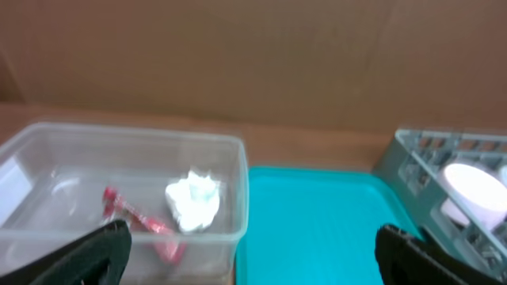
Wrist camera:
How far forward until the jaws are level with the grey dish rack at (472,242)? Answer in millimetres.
184 mm
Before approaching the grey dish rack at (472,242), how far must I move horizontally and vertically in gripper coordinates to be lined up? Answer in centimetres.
Right: 29.9 cm and down: 20.4 cm
